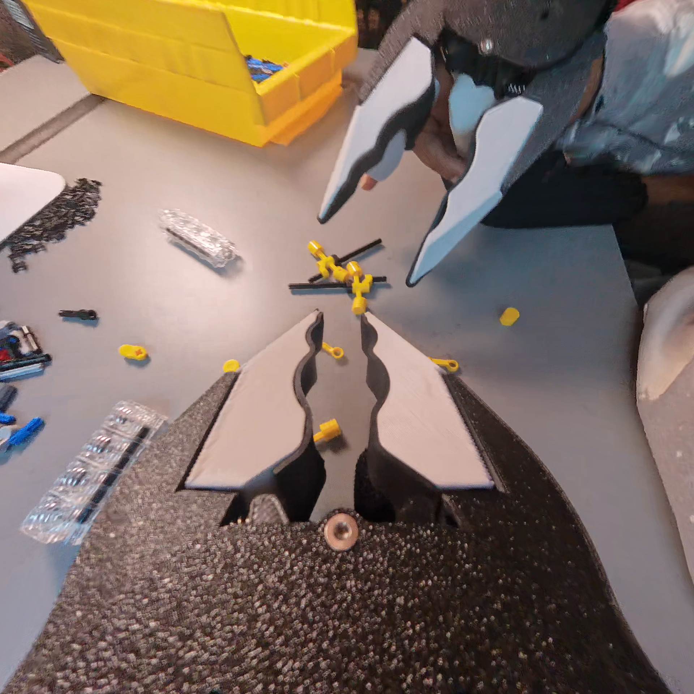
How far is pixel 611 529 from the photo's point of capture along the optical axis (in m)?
0.150

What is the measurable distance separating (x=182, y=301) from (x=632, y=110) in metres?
0.334

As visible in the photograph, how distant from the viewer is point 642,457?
168mm

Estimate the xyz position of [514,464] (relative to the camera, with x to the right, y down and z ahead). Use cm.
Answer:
(3.9, 2.7, 6.8)

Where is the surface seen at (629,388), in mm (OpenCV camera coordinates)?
(184, 27, 190)

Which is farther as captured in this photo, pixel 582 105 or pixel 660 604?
pixel 582 105

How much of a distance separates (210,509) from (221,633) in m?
0.022

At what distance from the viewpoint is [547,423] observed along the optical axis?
6.98 inches

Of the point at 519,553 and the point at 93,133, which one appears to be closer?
the point at 519,553

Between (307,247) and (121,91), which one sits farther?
(121,91)

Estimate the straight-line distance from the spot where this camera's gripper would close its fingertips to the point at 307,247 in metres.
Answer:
0.114

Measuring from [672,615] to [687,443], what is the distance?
0.257 ft

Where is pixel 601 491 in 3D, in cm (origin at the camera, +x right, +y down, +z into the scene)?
(13.9, 7.9, 15.9)

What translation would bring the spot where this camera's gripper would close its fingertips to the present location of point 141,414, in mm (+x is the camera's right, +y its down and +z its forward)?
(-112, 51, 6)

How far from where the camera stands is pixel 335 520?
5.6cm

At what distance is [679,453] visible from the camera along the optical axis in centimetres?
14.4

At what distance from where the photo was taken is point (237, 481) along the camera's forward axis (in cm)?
6.4

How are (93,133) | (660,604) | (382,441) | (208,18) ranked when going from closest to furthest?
(382,441) < (660,604) < (208,18) < (93,133)

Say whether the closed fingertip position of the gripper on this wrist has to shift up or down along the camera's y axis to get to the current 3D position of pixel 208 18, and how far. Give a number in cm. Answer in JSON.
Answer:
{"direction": "up", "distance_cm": 24.2}

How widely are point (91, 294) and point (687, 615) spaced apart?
39.0cm

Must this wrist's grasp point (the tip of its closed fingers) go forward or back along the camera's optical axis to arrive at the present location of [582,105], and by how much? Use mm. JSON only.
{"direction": "forward", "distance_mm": 23}

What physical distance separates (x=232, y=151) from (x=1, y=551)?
35.7 centimetres

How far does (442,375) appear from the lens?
96 mm

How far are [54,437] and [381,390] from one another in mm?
192

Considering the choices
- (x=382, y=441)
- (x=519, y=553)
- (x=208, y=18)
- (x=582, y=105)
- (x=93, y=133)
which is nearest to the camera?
(x=519, y=553)

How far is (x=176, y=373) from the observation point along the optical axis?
0.187 meters

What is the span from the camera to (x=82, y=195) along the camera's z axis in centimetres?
26.8
